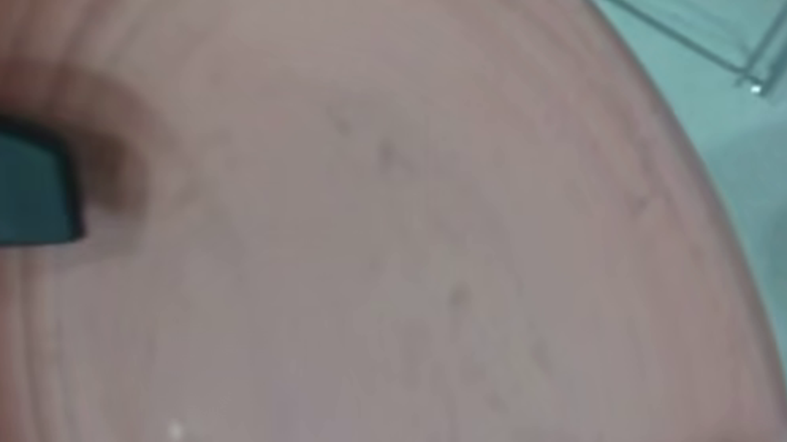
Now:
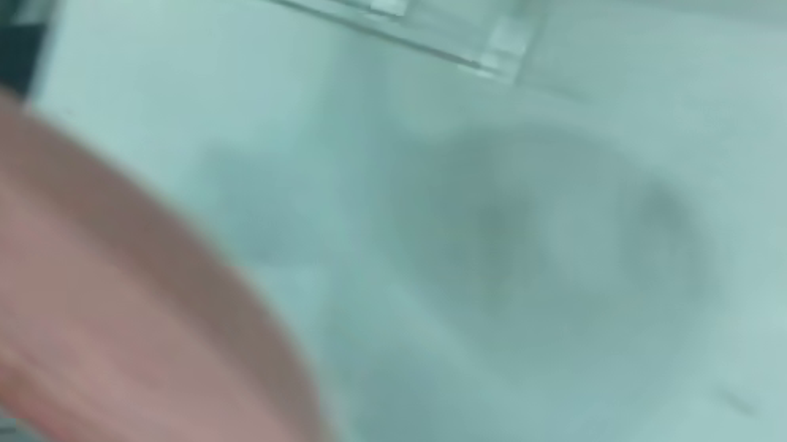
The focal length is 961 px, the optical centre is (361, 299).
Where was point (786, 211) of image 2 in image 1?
out of view
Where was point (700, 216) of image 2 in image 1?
out of view
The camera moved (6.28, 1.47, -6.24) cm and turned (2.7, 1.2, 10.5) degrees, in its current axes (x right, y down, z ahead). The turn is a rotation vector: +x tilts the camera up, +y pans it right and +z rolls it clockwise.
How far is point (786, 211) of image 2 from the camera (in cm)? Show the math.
Match in image 1: out of view, so can't triangulate
Depth by eye ≈ 27.6 cm
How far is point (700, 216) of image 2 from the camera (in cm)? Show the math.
Match in image 1: out of view, so can't triangulate
Depth by eye ≈ 29.7 cm
